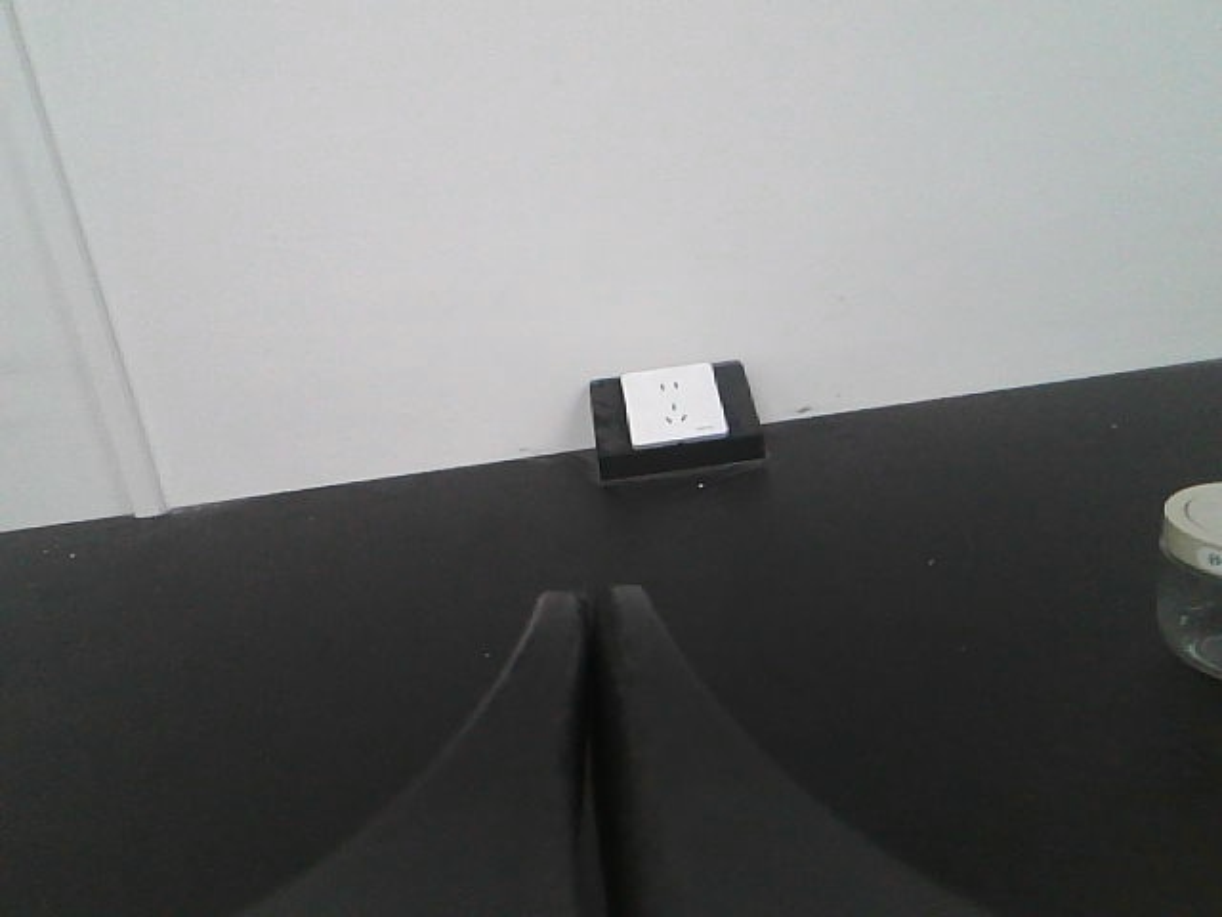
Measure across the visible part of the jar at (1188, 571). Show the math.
Physical size ≈ 8.9 cm
Endpoints: (1188, 488), (1188, 665)
Apparent size = 665 - 488 = 177 px
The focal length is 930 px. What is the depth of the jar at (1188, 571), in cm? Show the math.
Depth = focal length × physical size / apparent size = 930 × 8.9 / 177 = 46.8 cm
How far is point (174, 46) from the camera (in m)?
0.77
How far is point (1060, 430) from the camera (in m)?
0.78
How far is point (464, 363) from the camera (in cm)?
86.3
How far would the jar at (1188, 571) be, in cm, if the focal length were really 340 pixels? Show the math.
Depth = focal length × physical size / apparent size = 340 × 8.9 / 177 = 17.1 cm
